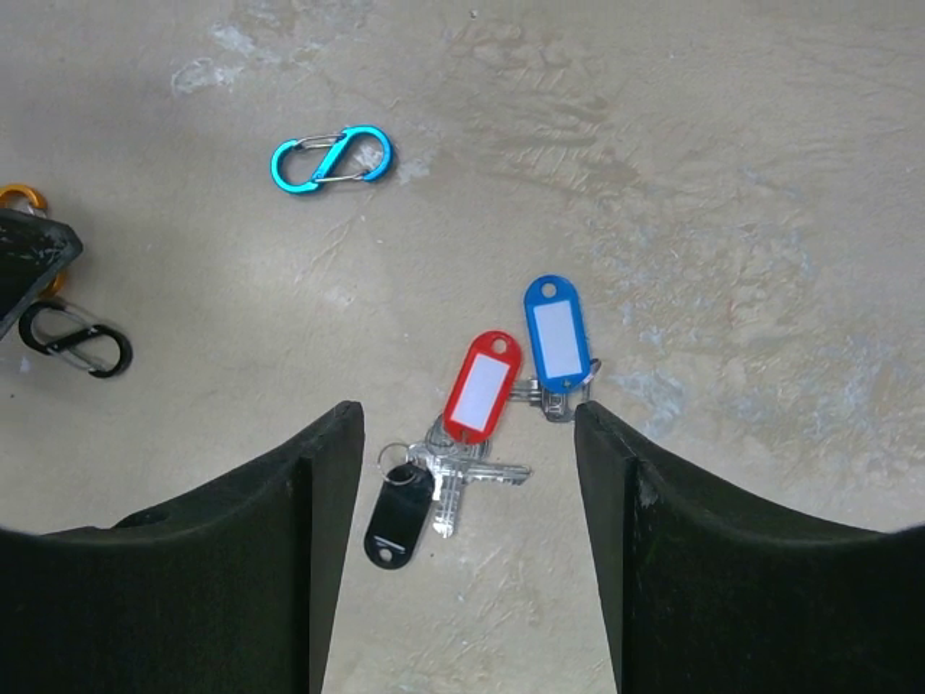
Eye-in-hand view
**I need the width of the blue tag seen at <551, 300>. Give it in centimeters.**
2.2

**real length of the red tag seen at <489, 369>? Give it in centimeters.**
4.9

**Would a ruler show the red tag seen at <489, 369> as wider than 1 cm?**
Yep

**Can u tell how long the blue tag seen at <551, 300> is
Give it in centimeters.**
4.8

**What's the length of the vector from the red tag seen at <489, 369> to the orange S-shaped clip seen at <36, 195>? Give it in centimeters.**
21.4

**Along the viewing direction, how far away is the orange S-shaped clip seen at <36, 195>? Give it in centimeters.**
24.8

